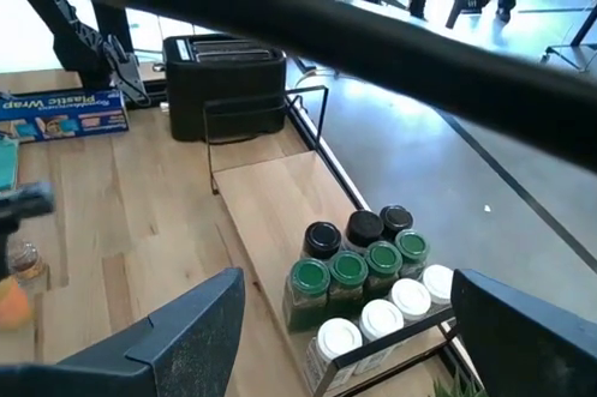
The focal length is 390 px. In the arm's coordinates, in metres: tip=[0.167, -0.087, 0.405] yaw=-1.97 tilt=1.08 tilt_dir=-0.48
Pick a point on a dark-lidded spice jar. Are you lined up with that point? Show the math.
Dark-lidded spice jar: pixel (347, 265)
Where the gripper would land if lowered vertically: below the image
Offset right in the image ~ 0.068 m
Offset up in the image ~ 0.191 m
Image right, in the arm's axes = (cos(yaw), sin(yaw)) = (cos(-1.97), sin(-1.97)) = (-0.389, -0.921)
Image up, in the arm's axes = (-sin(yaw), cos(yaw)) = (0.921, -0.389)
Move = offset right * image right + offset up * image up = 0.068 * (-0.389, -0.921) + 0.191 * (0.921, -0.389) = (0.149, -0.137) m
New position = tip + move = (0.167, -0.087) + (0.149, -0.137) = (0.316, -0.224) m
Distance to move = sqrt(0.149**2 + (-0.137)**2) = 0.202 m
Lined up (within 0.02 m)? 0.202 >= 0.02, so no
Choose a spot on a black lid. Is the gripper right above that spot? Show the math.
Black lid: pixel (363, 226)
Where the gripper would land if lowered vertically: below the image
Offset right in the image ~ 0.090 m
Offset up in the image ~ 0.248 m
Image right, in the arm's axes = (cos(yaw), sin(yaw)) = (cos(-1.97), sin(-1.97)) = (-0.389, -0.921)
Image up, in the arm's axes = (-sin(yaw), cos(yaw)) = (0.921, -0.389)
Move = offset right * image right + offset up * image up = 0.090 * (-0.389, -0.921) + 0.248 * (0.921, -0.389) = (0.193, -0.179) m
New position = tip + move = (0.167, -0.087) + (0.193, -0.179) = (0.360, -0.266) m
Distance to move = sqrt(0.193**2 + (-0.179)**2) = 0.263 m
Lined up (within 0.02 m)? 0.263 >= 0.02, so no
